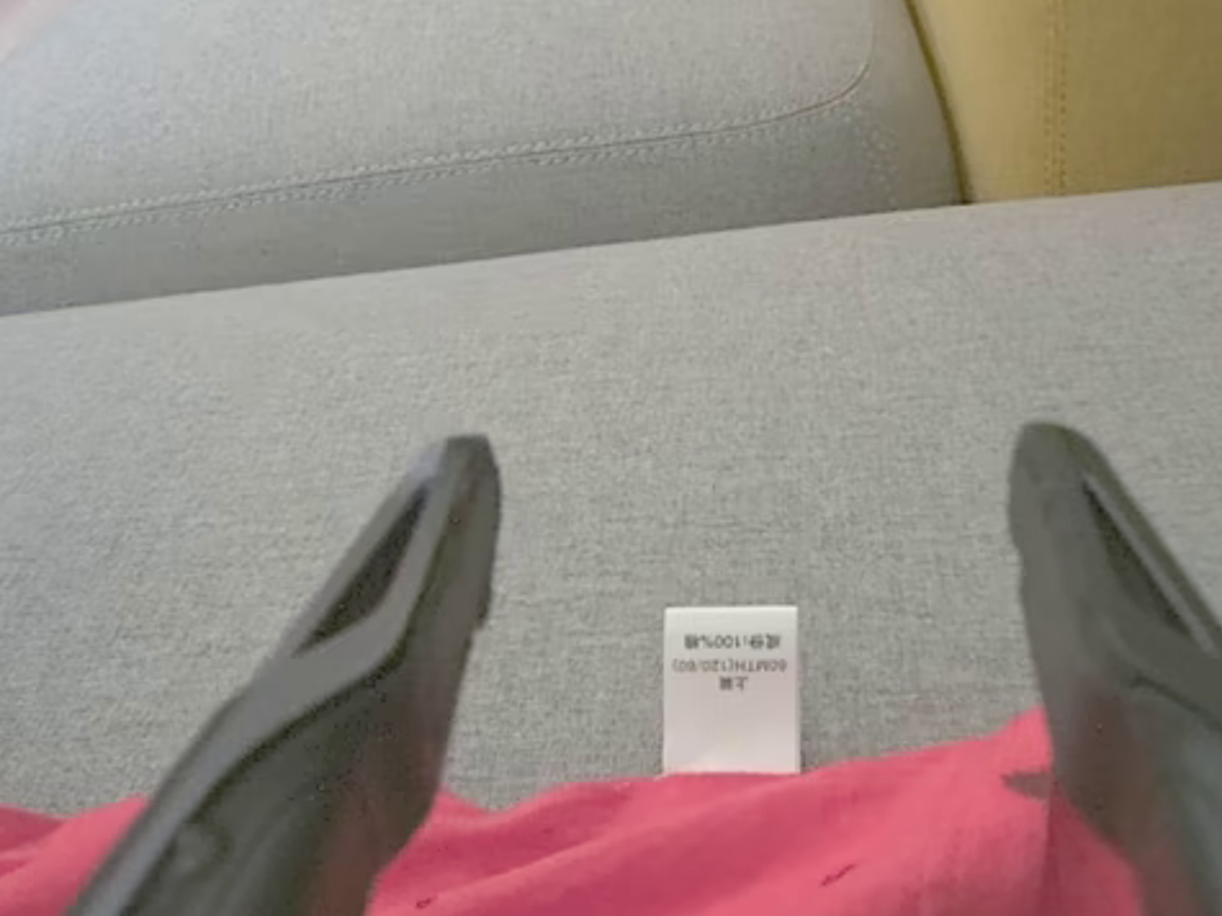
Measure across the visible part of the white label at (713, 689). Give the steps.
Real span: about 2.6 cm
Edge pixels: (662, 689), (801, 689)
Span in pixels = 801 - 662 = 139 px
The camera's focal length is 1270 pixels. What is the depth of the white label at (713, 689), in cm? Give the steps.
Depth = focal length * real span / span in pixels = 1270 * 2.6 / 139 = 23.8 cm
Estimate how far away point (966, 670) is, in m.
0.256
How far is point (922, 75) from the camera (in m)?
0.649
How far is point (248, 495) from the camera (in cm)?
33.2
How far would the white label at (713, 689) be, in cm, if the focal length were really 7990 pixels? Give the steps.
Depth = focal length * real span / span in pixels = 7990 * 2.6 / 139 = 149.5 cm
